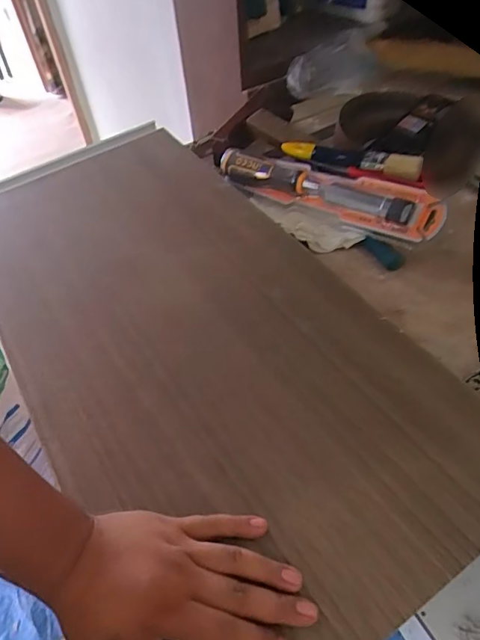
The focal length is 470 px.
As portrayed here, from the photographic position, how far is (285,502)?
37.1 centimetres

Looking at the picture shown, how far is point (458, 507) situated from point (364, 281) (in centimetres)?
27.7

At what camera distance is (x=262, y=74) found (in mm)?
917

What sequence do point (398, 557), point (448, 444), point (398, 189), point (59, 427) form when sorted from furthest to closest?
point (398, 189) → point (59, 427) → point (448, 444) → point (398, 557)

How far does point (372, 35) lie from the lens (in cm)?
88.7

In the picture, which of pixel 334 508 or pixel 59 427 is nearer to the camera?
pixel 334 508

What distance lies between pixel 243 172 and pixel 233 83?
0.435 m

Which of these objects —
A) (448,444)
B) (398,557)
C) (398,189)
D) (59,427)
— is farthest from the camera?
(398,189)

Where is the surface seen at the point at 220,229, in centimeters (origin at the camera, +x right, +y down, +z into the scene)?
(-2.4, -11.1, 57.5)

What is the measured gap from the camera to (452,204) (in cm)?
60.9

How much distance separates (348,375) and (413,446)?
0.084 meters

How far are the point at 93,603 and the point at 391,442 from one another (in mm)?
253

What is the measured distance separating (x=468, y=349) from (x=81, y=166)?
0.599m

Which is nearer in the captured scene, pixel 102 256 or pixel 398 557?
pixel 398 557

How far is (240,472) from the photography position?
390 millimetres

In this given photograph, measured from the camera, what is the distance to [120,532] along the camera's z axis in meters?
0.333

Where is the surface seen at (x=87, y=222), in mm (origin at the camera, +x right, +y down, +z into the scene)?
(-206, -131, 627)

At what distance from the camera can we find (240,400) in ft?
1.414

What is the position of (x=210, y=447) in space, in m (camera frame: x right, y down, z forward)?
(-0.026, 0.111, 0.405)

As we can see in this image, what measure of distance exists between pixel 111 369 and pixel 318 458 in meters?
0.219

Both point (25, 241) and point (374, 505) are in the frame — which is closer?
point (374, 505)

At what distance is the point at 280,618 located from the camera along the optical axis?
30.8 centimetres

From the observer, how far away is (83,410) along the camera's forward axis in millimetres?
437
